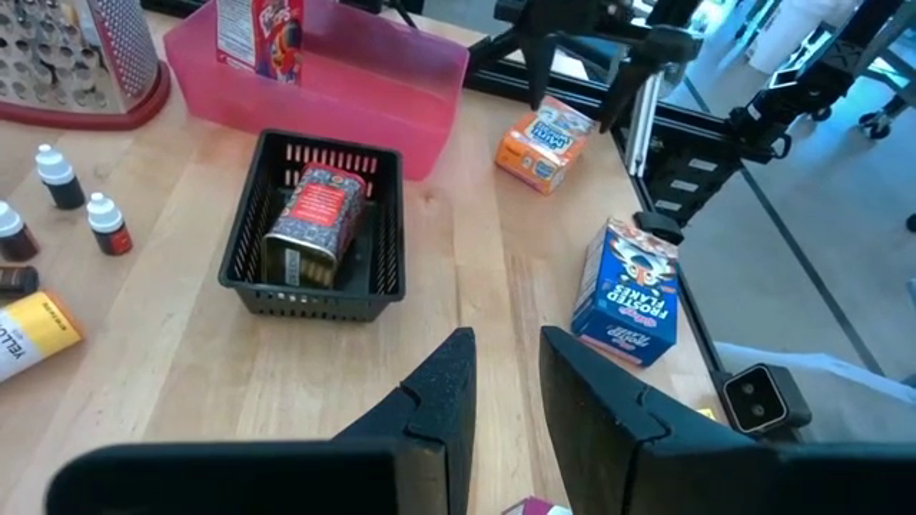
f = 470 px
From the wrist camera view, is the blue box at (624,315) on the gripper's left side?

no

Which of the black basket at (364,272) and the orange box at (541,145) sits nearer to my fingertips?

the black basket

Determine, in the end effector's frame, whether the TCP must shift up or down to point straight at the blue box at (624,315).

down

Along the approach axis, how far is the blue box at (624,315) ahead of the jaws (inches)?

approx. 9.1 inches

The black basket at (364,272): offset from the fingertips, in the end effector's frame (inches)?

left 3.5 inches, then down 3.0 inches, then forward 9.5 inches

